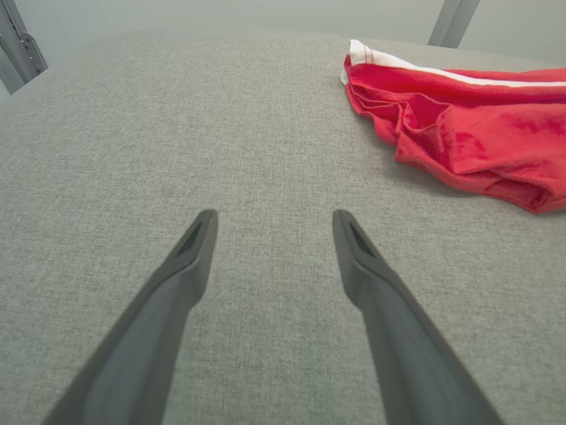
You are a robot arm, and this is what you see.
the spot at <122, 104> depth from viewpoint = 22.2cm
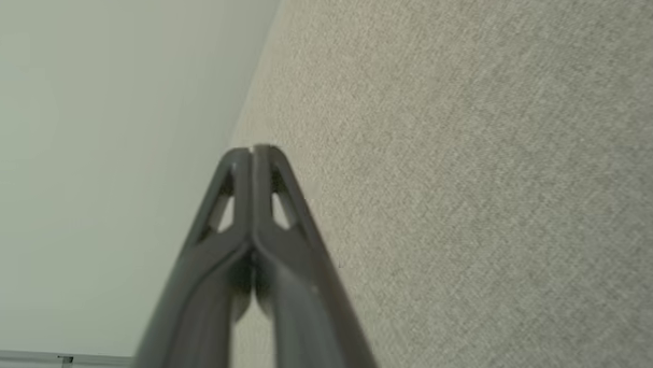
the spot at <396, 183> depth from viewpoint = 24.1cm
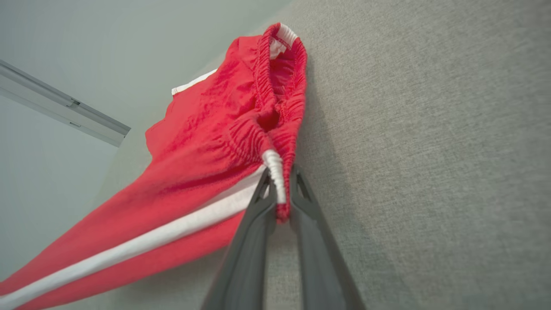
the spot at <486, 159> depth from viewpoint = 10.6cm
